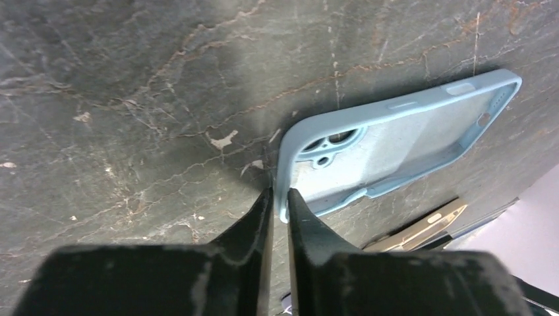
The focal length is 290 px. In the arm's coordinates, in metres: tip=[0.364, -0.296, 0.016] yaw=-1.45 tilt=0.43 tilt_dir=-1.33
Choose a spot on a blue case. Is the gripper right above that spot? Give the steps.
Blue case: pixel (358, 151)
Going straight down, the gripper lands at: (275, 186)
Offset right in the picture ≈ 0.047 m
Offset up in the picture ≈ 0.011 m
Picture right, in the arm's axes = (cos(yaw), sin(yaw)) = (cos(-1.45), sin(-1.45)) = (0.121, -0.993)
Picture up, in the arm's axes = (-sin(yaw), cos(yaw)) = (0.993, 0.121)
Move = offset right * picture right + offset up * picture up = 0.047 * (0.121, -0.993) + 0.011 * (0.993, 0.121) = (0.017, -0.045) m
Goal = tip + move = (0.364, -0.296) + (0.017, -0.045) = (0.381, -0.341) m
Distance to move = sqrt(0.017^2 + (-0.045)^2) = 0.048 m
Lined up (within 0.02 m)? 0.048 >= 0.02, so no
